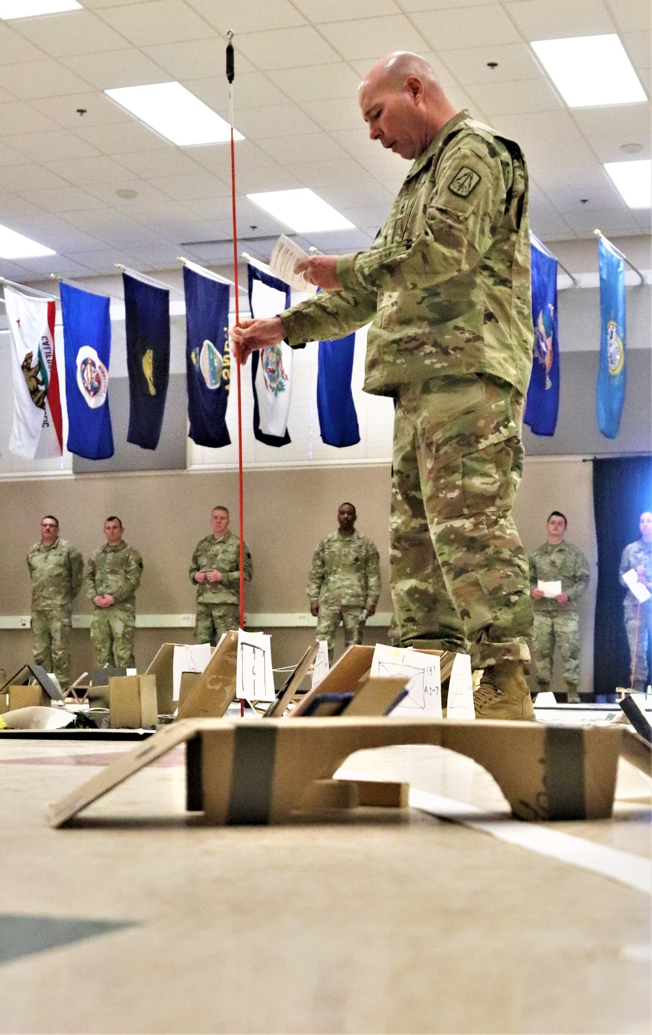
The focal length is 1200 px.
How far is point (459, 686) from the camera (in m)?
2.44
